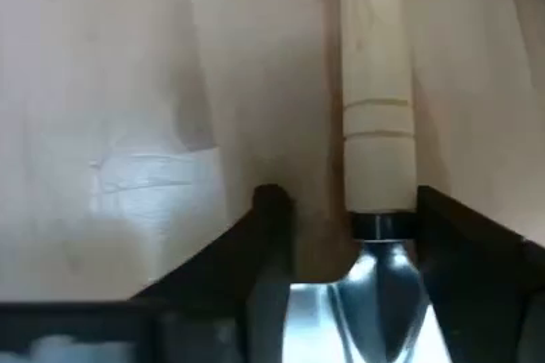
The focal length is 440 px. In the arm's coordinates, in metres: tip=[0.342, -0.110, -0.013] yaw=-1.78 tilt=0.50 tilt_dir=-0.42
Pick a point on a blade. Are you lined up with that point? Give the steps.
Blade: at (355, 324)
Where the gripper would land: (361, 209)
Offset right in the picture ≈ -0.003 m
Offset up in the picture ≈ -0.026 m
Picture right, in the arm's axes = (cos(yaw), sin(yaw)) = (cos(-1.78), sin(-1.78)) = (-0.208, -0.978)
Picture up, in the arm's axes = (-sin(yaw), cos(yaw)) = (0.978, -0.208)
Move = offset right · picture right + offset up · picture up = -0.003 · (-0.208, -0.978) + (-0.026) · (0.978, -0.208) = (-0.025, 0.008) m
Goal = tip + move = (0.342, -0.110) + (-0.025, 0.008) = (0.317, -0.102) m
Distance to move = √((-0.025)² + 0.008²) = 0.026 m
Lined up (within 0.02 m)? 0.026 ≥ 0.02, so no
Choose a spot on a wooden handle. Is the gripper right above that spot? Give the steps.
Wooden handle: at (378, 186)
Where the gripper would land: (361, 209)
Offset right in the picture ≈ 0.000 m
Offset up in the picture ≈ 0.005 m
Picture right, in the arm's axes = (cos(yaw), sin(yaw)) = (cos(-1.78), sin(-1.78)) = (-0.208, -0.978)
Picture up, in the arm's axes = (-sin(yaw), cos(yaw)) = (0.978, -0.208)
Move = offset right · picture right + offset up · picture up = 0.000 · (-0.208, -0.978) + 0.005 · (0.978, -0.208) = (0.005, -0.001) m
Goal = tip + move = (0.342, -0.110) + (0.005, -0.001) = (0.347, -0.111) m
Distance to move = √(0.005² + (-0.001)²) = 0.005 m
Lined up (within 0.02 m)? 0.005 < 0.02, so yes
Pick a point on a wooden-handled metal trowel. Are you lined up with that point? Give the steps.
Wooden-handled metal trowel: at (377, 97)
Where the gripper would land: (361, 209)
Offset right in the picture ≈ -0.001 m
Offset up in the picture ≈ 0.024 m
Picture right, in the arm's axes = (cos(yaw), sin(yaw)) = (cos(-1.78), sin(-1.78)) = (-0.208, -0.978)
Picture up, in the arm's axes = (-sin(yaw), cos(yaw)) = (0.978, -0.208)
Move = offset right · picture right + offset up · picture up = -0.001 · (-0.208, -0.978) + 0.024 · (0.978, -0.208) = (0.024, -0.004) m
Goal = tip + move = (0.342, -0.110) + (0.024, -0.004) = (0.366, -0.114) m
Distance to move = √(0.024² + (-0.004)²) = 0.024 m
Lined up (within 0.02 m)? 0.024 ≥ 0.02, so no
